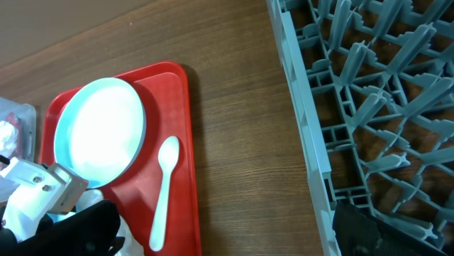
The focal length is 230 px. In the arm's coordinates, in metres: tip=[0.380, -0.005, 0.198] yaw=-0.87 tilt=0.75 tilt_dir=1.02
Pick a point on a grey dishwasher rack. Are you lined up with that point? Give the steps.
Grey dishwasher rack: pixel (369, 85)
Spot straight below the gripper: (271, 198)
Error right in the image ≈ 0.117 m
Error up in the image ≈ 0.123 m
Image right, in the arm's axes = (cos(yaw), sin(yaw)) = (cos(-0.87), sin(-0.87)) = (0.645, -0.764)
Image up, in the arm's axes = (-sin(yaw), cos(yaw)) = (0.764, 0.645)
Move = error right × image right + error up × image up = 0.117 × (0.645, -0.764) + 0.123 × (0.764, 0.645) = (0.169, -0.010) m
Goal = tip + move = (0.380, -0.005) + (0.169, -0.010) = (0.549, -0.015) m
Length of the move = √(0.169² + (-0.010)²) = 0.169 m
Lined up (within 0.02 m)? 0.169 ≥ 0.02, so no
